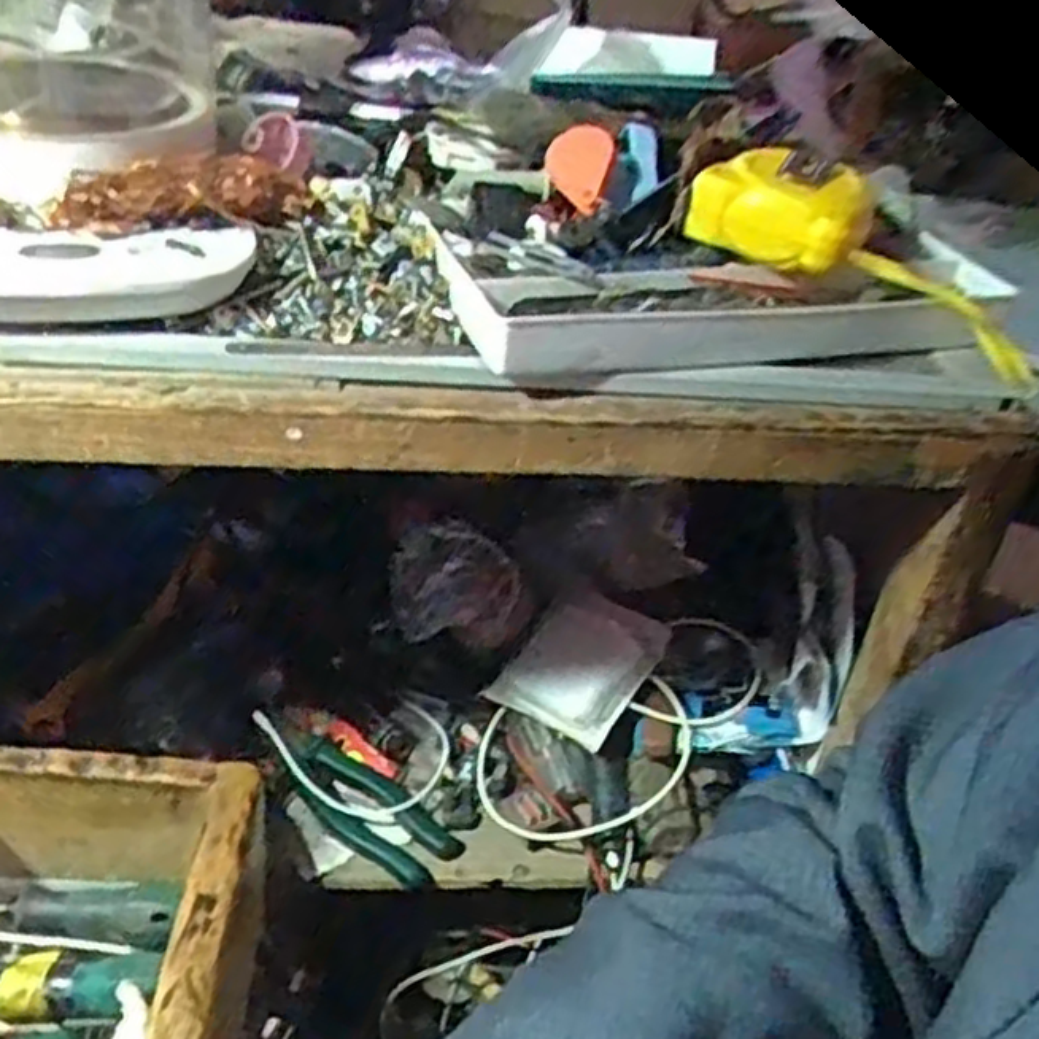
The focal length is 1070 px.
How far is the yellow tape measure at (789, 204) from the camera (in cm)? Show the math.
Opposite edges: (691, 183), (867, 238)
Real size parallel to the image plane ≈ 9.2 cm
Apparent size = √((867 - 691)² + (238 - 183)²) = 184 px
Depth = focal length · real size / apparent size = 1070 · 9.2 / 184 = 53.5 cm
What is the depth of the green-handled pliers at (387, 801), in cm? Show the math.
Opposite edges: (273, 723), (443, 860)
Real size parallel to the image plane ≈ 15.4 cm
Apparent size = √((443 - 273)² + (860 - 723)²) = 218 px
Depth = focal length · real size / apparent size = 1070 · 15.4 / 218 = 75.6 cm
